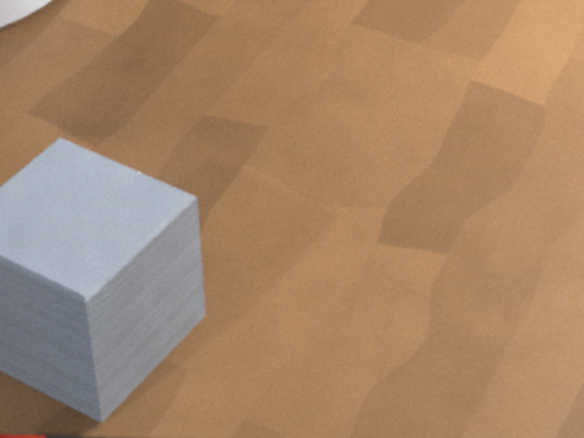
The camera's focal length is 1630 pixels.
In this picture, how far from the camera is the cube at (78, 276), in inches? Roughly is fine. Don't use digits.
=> eighteen inches
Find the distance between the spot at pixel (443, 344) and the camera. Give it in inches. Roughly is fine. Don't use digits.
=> twenty inches
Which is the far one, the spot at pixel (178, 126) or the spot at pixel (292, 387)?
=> the spot at pixel (178, 126)
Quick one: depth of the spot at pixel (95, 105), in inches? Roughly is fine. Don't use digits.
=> twenty-three inches
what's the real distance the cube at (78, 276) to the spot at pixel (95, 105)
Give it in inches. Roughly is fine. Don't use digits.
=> six inches
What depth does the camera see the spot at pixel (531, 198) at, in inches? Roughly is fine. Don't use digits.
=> twenty-two inches
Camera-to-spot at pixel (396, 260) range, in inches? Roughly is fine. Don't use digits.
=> twenty-one inches
